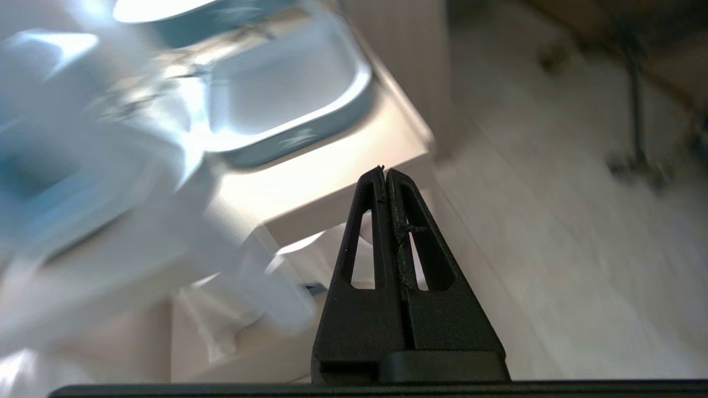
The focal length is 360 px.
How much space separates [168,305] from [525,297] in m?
1.187

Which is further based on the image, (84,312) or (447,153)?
(447,153)

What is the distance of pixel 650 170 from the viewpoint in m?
1.440

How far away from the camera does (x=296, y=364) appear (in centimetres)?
113.1

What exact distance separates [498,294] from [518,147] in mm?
716

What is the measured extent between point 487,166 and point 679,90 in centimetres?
92.1

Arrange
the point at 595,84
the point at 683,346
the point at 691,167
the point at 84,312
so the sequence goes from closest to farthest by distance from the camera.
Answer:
1. the point at 84,312
2. the point at 683,346
3. the point at 691,167
4. the point at 595,84

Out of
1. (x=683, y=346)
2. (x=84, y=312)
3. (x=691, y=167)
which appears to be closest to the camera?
(x=84, y=312)

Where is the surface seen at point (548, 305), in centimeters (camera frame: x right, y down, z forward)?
(66.9, 36.3, 124.5)

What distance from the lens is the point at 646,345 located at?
1111 millimetres

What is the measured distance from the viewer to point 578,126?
5.380 ft

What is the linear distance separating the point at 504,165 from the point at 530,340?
758mm

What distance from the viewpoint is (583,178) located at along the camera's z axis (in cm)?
148.7

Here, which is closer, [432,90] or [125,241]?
[125,241]

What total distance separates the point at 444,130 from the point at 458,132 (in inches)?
9.05

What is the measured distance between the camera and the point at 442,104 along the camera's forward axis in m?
1.466

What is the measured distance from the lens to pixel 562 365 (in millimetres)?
1132

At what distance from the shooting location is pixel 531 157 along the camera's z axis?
1.604 meters

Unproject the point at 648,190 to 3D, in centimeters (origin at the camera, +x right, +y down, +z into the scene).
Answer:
(114.2, -3.8, 139.4)

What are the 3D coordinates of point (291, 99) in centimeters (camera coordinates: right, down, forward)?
(-13.6, -21.4, 76.4)

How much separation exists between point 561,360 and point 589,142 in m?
0.954

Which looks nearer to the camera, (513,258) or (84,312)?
(84,312)

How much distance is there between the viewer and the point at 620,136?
5.109ft
